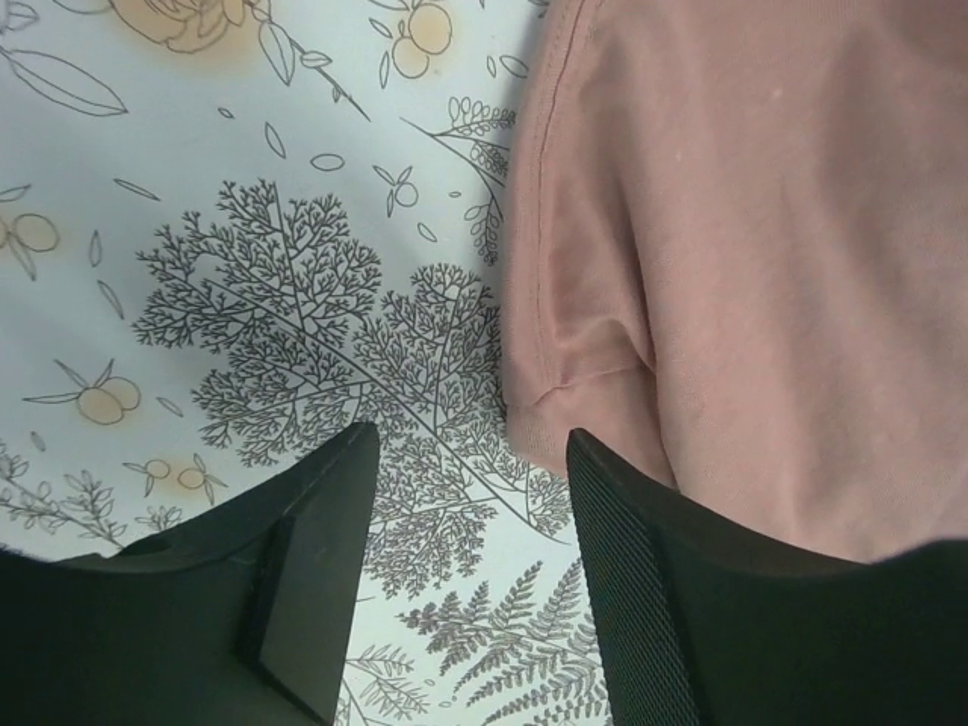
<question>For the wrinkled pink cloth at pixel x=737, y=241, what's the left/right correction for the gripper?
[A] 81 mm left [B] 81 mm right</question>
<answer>B</answer>
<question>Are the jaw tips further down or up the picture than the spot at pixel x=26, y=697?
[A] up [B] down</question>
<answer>A</answer>
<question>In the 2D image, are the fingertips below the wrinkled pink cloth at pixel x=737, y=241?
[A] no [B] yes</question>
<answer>B</answer>
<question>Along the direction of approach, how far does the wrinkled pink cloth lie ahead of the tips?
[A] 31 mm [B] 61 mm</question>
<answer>B</answer>
